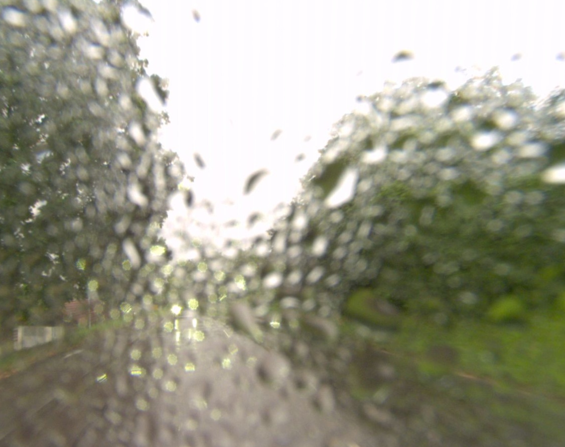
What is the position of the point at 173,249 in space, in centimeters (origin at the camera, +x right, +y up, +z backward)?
(-1301, -298, -5273)

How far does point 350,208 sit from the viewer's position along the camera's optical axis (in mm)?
18945

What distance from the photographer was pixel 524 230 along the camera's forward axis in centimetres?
1135

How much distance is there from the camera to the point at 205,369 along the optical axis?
937 centimetres

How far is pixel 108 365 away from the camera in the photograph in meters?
9.57

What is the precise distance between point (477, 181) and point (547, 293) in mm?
4830

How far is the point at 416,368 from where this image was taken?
10881 millimetres

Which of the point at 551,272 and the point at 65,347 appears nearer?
the point at 551,272

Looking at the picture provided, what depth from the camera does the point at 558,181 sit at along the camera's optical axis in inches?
468

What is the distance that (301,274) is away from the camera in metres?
23.6

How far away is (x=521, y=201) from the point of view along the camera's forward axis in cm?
1122

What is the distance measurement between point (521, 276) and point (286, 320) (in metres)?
15.0

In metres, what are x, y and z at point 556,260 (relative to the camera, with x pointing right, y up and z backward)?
(5.60, -0.89, -10.88)

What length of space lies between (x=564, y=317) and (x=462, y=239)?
2.58 m

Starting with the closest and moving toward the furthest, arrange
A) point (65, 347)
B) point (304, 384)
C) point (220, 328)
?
point (304, 384) → point (65, 347) → point (220, 328)

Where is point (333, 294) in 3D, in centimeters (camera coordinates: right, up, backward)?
(219, -336, -2184)

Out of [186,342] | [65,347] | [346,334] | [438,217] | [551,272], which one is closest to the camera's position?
[551,272]

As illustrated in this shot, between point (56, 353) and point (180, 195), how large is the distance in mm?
5275

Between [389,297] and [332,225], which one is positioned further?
[332,225]

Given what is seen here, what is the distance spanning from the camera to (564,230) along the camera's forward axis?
34.9ft

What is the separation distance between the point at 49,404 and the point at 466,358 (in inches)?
323

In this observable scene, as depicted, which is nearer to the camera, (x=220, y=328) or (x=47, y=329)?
(x=220, y=328)

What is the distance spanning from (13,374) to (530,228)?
1113 centimetres
